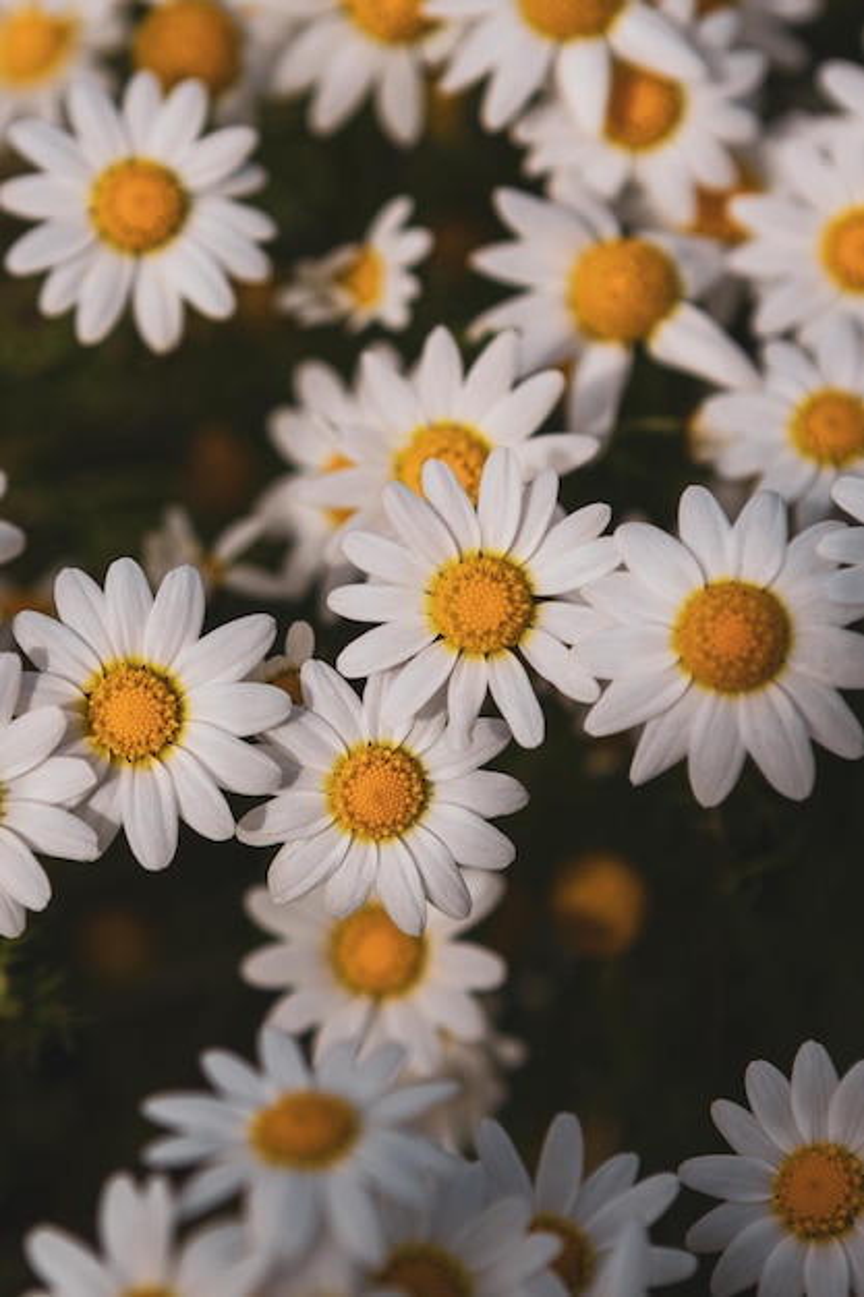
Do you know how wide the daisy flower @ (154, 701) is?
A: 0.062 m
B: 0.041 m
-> B: 0.041 m
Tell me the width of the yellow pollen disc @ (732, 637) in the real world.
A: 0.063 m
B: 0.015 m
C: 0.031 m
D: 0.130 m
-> B: 0.015 m
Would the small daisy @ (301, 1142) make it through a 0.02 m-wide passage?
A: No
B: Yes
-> A: No
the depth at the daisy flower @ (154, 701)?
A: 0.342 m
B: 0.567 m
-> A: 0.342 m
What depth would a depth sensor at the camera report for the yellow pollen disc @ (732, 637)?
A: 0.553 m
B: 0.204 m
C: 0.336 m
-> C: 0.336 m
